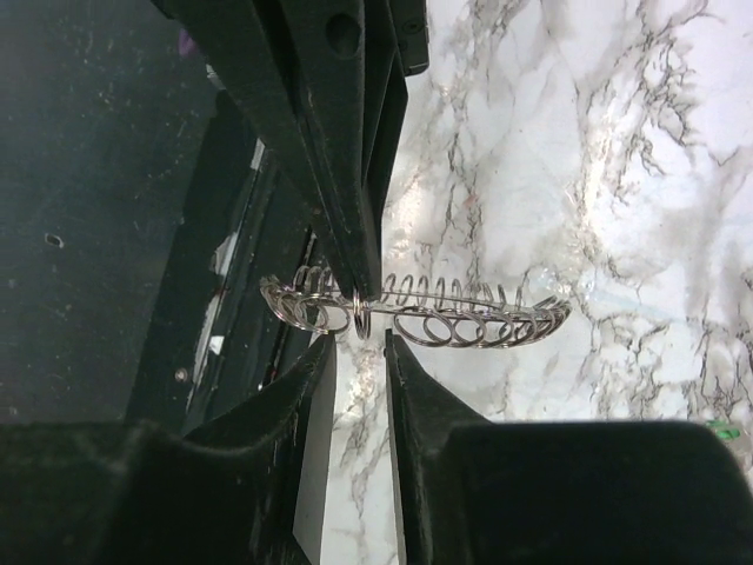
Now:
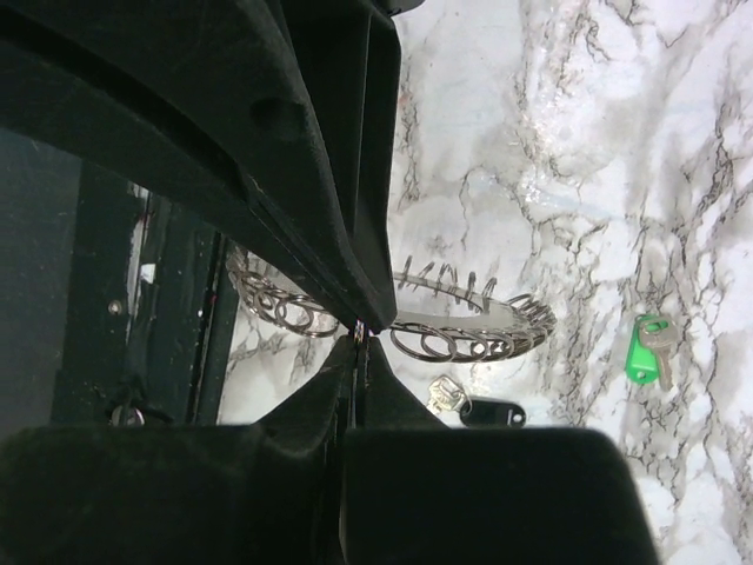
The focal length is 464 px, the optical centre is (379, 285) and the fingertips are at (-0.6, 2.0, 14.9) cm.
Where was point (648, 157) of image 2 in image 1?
[707, 263]
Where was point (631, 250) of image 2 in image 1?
[694, 352]
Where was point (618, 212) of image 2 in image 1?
[679, 314]
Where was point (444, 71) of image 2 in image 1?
[507, 177]
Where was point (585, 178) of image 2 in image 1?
[644, 280]
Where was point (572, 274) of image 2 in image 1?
[633, 374]
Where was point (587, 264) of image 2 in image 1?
[649, 364]
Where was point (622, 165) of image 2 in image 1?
[682, 269]
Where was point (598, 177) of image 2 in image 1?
[657, 279]
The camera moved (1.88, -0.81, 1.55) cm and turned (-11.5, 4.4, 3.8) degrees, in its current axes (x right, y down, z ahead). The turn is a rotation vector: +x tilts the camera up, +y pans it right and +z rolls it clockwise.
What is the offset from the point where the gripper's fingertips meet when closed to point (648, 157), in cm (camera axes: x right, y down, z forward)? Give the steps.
In image 1: (707, 263)
Lens distortion: small, but the shift is too small to rely on once the turn is undone
Depth by eye ≈ 30.2 cm
Right of the camera ≈ 17.8 cm
Down from the camera ≈ -8.4 cm
Offset = (right, down, depth) − fingertips = (17.8, -8.4, 30.2) − (-0.6, 2.0, 14.9) = (18.4, -10.4, 15.3) cm
Between the fingers? no
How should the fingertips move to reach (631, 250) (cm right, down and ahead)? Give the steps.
In image 1: (694, 352)
Lens distortion: small, but the shift is too small to rely on once the turn is undone
Depth by eye ≈ 31.2 cm
Right of the camera ≈ 17.1 cm
Down from the camera ≈ -2.4 cm
Offset = (right, down, depth) − fingertips = (17.1, -2.4, 31.2) − (-0.6, 2.0, 14.9) = (17.7, -4.4, 16.3) cm
Between the fingers? no
